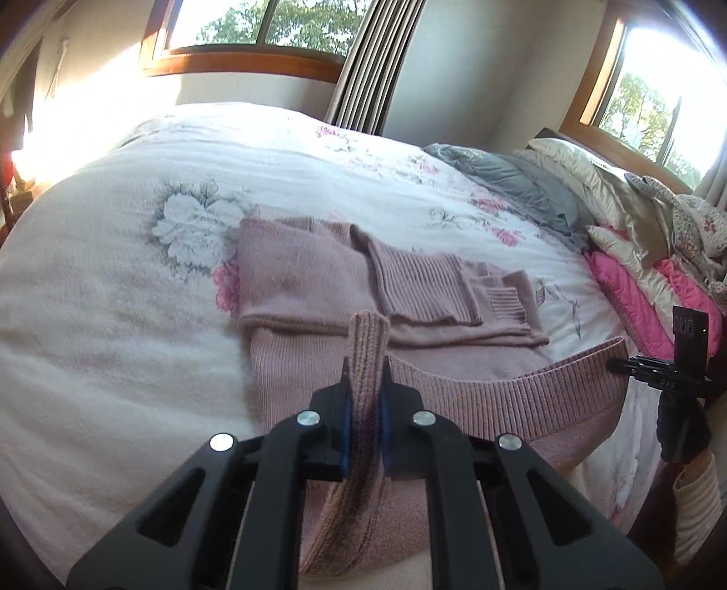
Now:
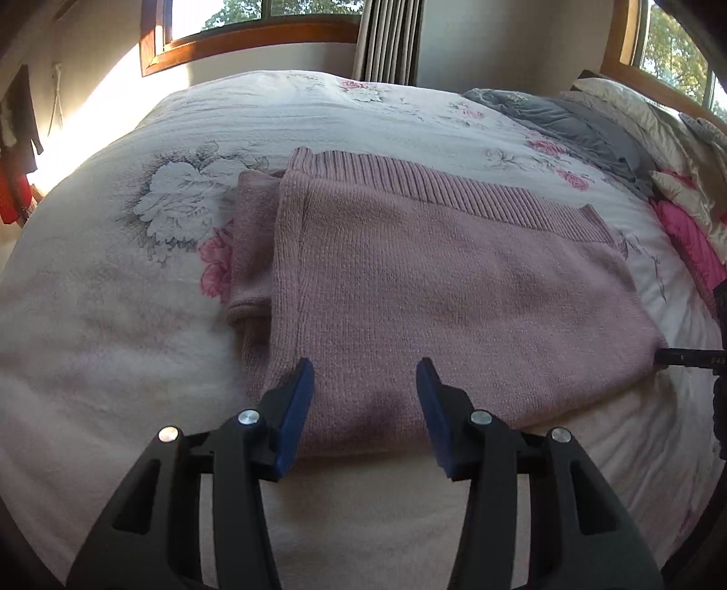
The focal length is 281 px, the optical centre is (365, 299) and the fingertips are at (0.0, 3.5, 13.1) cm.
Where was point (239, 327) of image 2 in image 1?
[246, 333]
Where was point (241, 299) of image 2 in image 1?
[251, 313]
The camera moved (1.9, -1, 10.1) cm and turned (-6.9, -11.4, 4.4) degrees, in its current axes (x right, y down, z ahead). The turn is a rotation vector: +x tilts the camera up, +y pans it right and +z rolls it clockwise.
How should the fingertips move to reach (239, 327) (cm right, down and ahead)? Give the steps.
Same point in image 1: (246, 333)
Lens distortion: small
Corrected for the turn = (246, 333) rotated by (6.9, 11.4, -4.4) degrees = (310, 304)
Disparity in x = 310 − 239 = 71 px
Pixels from centre = 310 − 365 = -55 px
Depth = (focal length × move right − pixels from centre × move ahead) / disparity = (281 × 1.9 − (-55) × 10.1) / 71 = (533.9 − (-555.5)) / 71 = 1089.4 / 71 = 15.3 cm
Right of the camera ≈ -7.5 cm
Down from the camera ≈ 1.7 cm
From the fingertips = (right, down, depth) − fingertips = (-7.5, 1.7, 15.3) − (0.0, 3.5, 13.1) = (-7.5, -1.8, 2.2) cm
Is that point where the fingertips would close? no
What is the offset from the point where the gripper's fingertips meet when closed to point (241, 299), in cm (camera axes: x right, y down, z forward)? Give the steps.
Same point in image 1: (251, 313)
Lens distortion: small
Corrected for the turn = (251, 313) rotated by (6.9, 11.4, -4.4) degrees = (312, 285)
Disparity in x = 312 − 241 = 71 px
Pixels from centre = 312 − 365 = -53 px
Depth = (focal length × move right − pixels from centre × move ahead) / disparity = (281 × 1.9 − (-53) × 10.1) / 71 = (533.9 − (-535.3)) / 71 = 1069.2 / 71 = 15.1 cm
Right of the camera ≈ -7.2 cm
Down from the camera ≈ 0.0 cm
From the fingertips = (right, down, depth) − fingertips = (-7.2, 0.0, 15.1) − (0.0, 3.5, 13.1) = (-7.2, -3.5, 2.0) cm
Is that point where the fingertips would close? no
